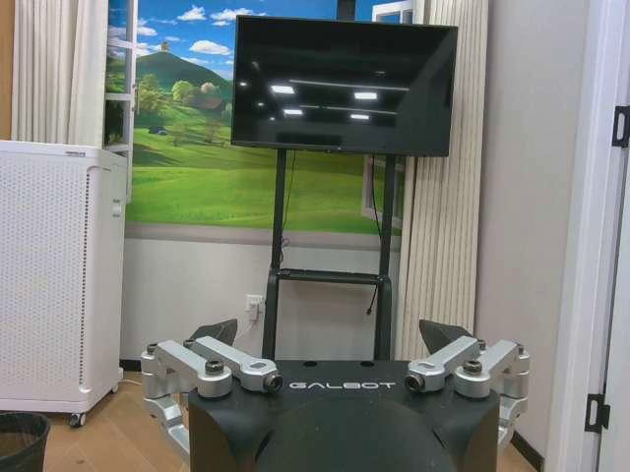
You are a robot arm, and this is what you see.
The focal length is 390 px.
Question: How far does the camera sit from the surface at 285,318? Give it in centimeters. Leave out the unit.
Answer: 198.6

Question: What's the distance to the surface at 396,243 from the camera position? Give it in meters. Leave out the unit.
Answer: 1.978

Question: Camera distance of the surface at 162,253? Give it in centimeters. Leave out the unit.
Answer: 195.4

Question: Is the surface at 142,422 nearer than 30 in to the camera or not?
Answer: No

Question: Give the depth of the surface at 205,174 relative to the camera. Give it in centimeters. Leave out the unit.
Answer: 193.5

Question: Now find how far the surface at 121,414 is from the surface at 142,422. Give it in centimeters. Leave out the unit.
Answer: 12.2

